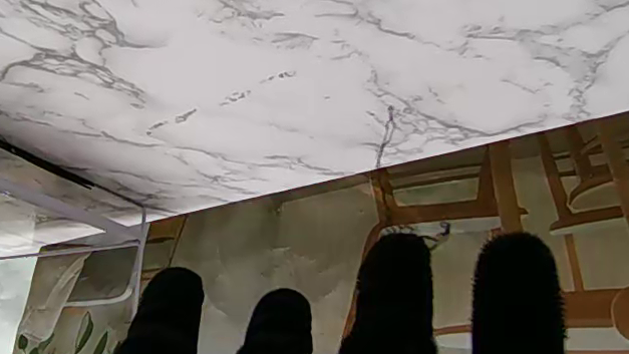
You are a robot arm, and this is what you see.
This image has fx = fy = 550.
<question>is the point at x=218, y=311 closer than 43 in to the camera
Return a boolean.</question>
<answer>true</answer>
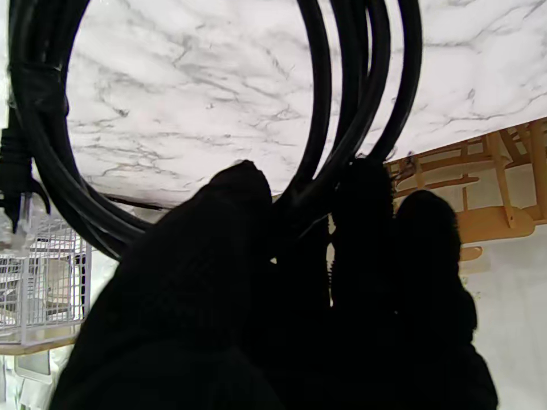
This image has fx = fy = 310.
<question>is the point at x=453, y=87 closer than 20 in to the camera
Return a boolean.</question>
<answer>true</answer>
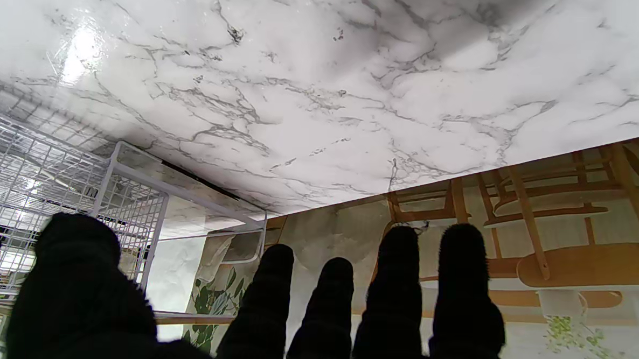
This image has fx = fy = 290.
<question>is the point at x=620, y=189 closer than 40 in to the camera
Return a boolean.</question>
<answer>true</answer>
